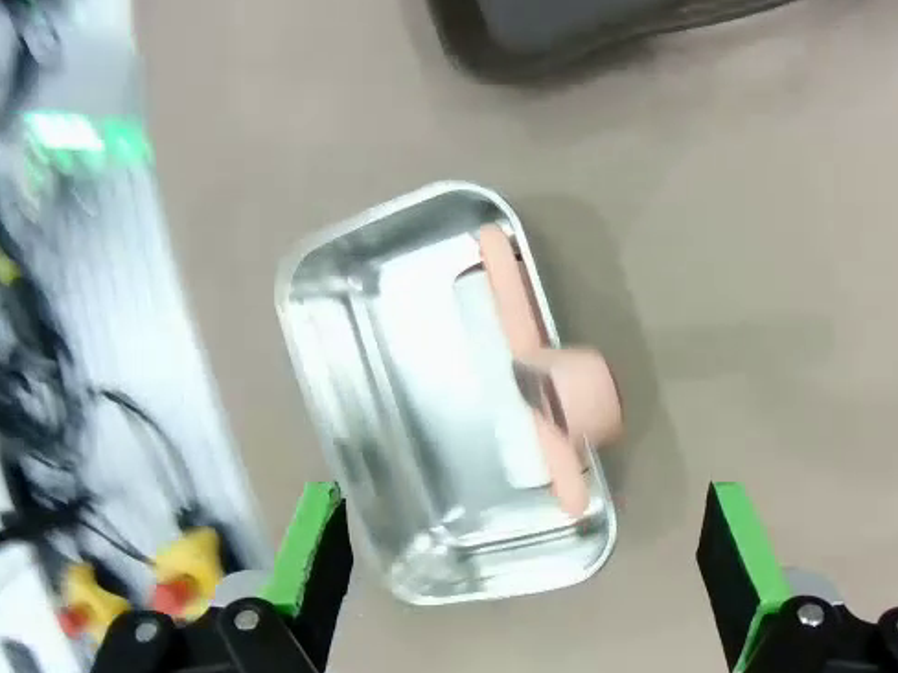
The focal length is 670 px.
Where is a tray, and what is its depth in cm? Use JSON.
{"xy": [385, 306], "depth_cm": 35.4}
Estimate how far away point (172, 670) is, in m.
0.081
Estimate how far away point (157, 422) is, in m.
0.608
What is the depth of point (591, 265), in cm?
32.4
